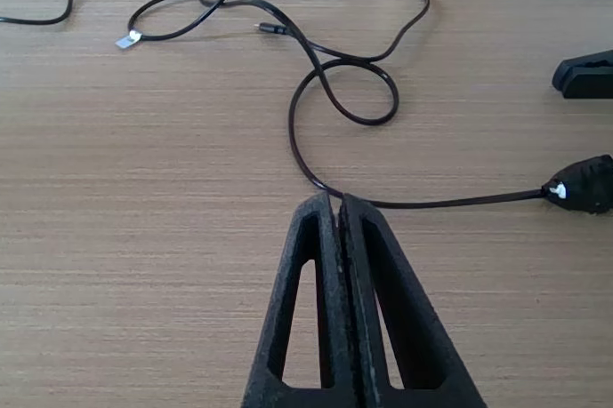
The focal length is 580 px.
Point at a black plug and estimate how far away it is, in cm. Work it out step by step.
Location: (588, 187)
Opposite edges: (582, 160), (603, 212)
Size in pixels = √((603 − 582)² + (212 − 160)²) = 56 px
Real size ≈ 3.2 cm
Distance = focal length × real size / size in pixels = 580 × 3.2 / 56 = 33.1 cm
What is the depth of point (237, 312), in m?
0.304
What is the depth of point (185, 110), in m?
0.386
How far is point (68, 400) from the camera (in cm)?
27.7
